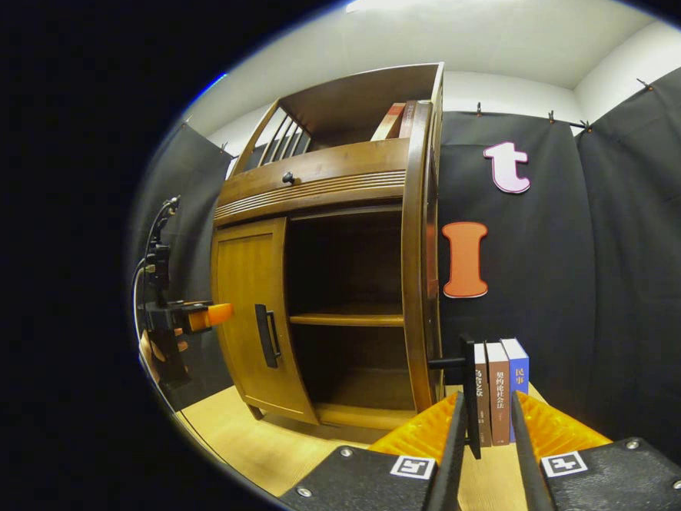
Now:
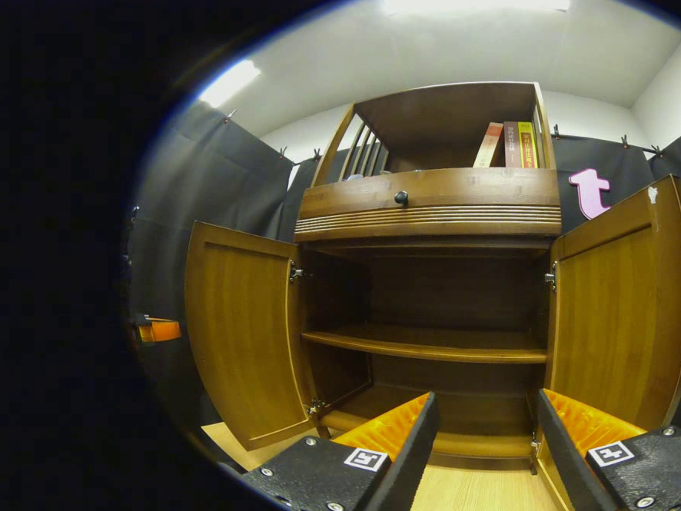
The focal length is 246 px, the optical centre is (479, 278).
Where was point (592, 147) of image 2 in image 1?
[513, 123]
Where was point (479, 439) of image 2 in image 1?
[383, 412]
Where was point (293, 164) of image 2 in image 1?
[232, 157]
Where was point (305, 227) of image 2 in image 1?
[221, 213]
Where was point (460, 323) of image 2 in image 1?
[366, 298]
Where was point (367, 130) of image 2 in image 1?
[289, 120]
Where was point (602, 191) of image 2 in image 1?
[519, 163]
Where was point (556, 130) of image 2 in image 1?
[479, 108]
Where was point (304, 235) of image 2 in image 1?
[220, 220]
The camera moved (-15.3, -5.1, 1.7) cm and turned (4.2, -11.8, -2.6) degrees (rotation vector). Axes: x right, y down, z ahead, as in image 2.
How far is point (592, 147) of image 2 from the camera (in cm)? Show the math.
In image 1: (513, 123)
Lens distortion: too large to triangulate
Estimated depth ≈ 97.8 cm
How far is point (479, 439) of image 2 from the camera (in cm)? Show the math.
In image 1: (383, 412)
Lens distortion: too large to triangulate
Estimated depth ≈ 49.0 cm
